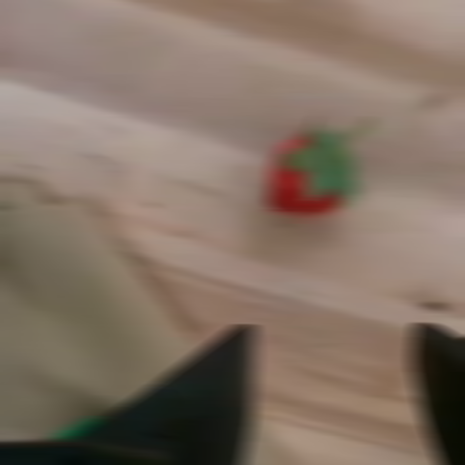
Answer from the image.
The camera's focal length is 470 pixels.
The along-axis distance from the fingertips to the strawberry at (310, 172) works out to 8.0 cm.
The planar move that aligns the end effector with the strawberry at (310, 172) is 0.5 cm left and 2.5 cm up.
